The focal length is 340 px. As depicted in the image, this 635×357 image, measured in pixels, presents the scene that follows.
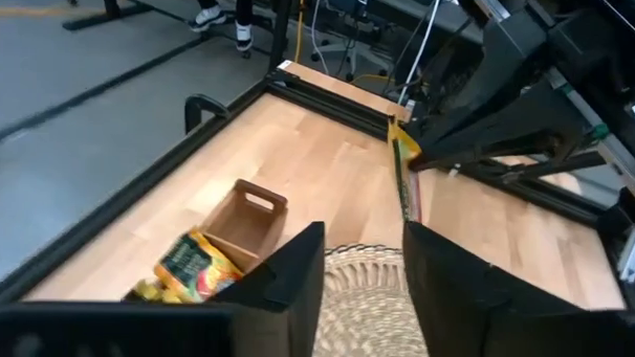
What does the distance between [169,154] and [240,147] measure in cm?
11.4

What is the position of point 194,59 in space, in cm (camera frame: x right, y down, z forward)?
(-82.7, -80.3, 229.9)

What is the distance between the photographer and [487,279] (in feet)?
0.218

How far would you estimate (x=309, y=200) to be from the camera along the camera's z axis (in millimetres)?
518

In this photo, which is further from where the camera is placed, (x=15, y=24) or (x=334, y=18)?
(x=334, y=18)

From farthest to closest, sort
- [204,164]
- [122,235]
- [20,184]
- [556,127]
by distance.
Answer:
[20,184] > [204,164] > [122,235] > [556,127]

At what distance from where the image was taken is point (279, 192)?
1.693ft

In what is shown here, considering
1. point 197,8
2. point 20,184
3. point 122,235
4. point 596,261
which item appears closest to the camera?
point 122,235

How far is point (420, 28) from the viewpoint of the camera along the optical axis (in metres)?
0.928

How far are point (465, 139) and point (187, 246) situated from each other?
0.944 ft

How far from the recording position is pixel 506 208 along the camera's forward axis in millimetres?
614

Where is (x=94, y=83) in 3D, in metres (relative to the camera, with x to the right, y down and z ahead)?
(-1.218, -0.522, 1.874)

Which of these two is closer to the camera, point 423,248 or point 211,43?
point 423,248

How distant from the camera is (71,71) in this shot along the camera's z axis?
1.902 meters

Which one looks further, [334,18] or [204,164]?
[334,18]

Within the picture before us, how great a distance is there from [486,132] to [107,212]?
41.8cm

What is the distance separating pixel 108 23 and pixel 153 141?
134.5 cm

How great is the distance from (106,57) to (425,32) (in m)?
1.992

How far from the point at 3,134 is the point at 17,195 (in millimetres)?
389

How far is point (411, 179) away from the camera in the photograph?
189 millimetres

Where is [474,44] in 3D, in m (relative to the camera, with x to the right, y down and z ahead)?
(0.413, -0.353, 0.882)

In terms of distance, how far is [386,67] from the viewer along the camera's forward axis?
8.881ft

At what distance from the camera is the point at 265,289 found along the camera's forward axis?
64 mm
